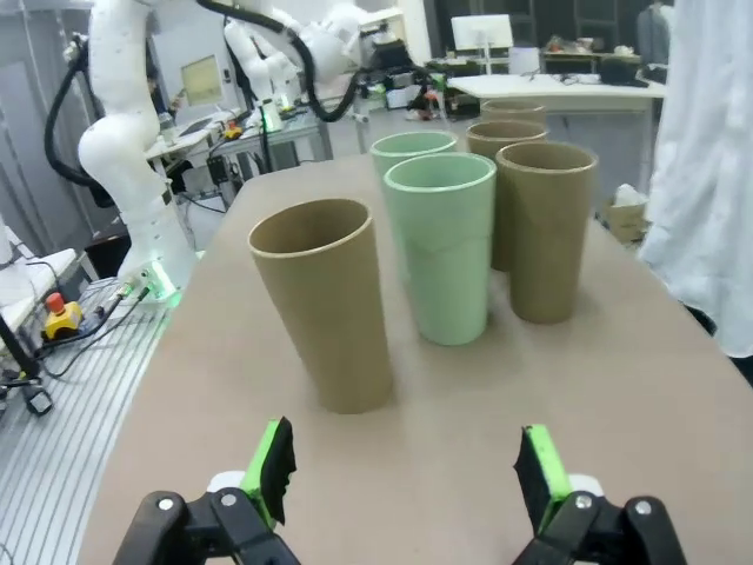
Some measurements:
Q: i wonder if the tan cup at (333, 267) is wider than 0.088 metres
A: No.
Q: In the real world, how long is the tan cup at (333, 267) (m)?
A: About 0.170 metres.
Q: Tell me the distance from the camera to the tan cup at (333, 267). Answer in m.
A: About 0.252 metres.
